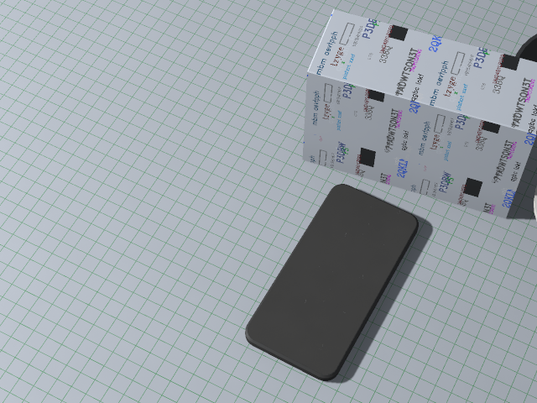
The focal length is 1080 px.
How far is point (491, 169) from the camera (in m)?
0.755
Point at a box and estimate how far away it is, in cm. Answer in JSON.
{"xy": [420, 112], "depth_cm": 73.0}
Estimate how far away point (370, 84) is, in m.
0.729
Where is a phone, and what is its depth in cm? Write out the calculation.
Position in the image: (331, 282)
Endpoints: (290, 256), (376, 304)
Size in pixels = sqrt((376 - 290)**2 + (304 - 256)**2) = 98 px
Physical size ~ 7.1 cm
Depth = focal length * physical size / size in pixels = 1080 * 7.1 / 98 = 78.2 cm
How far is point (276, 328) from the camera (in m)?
0.742
